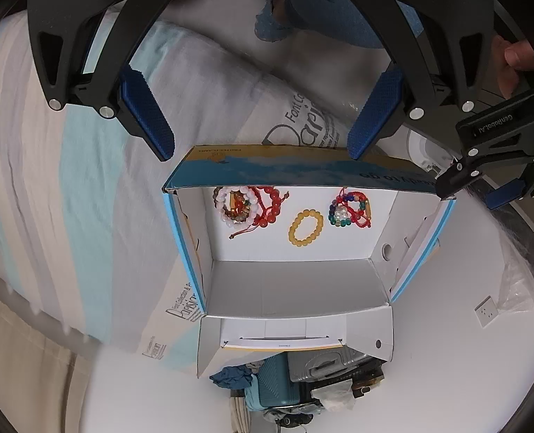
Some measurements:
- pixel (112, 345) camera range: 76 cm.
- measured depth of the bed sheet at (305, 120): 27 cm.
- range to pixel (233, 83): 23 cm.
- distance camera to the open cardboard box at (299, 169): 21 cm.
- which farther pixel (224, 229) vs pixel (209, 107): Pixel (224, 229).
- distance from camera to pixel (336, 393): 63 cm.
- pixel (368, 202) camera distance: 33 cm.
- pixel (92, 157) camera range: 25 cm.
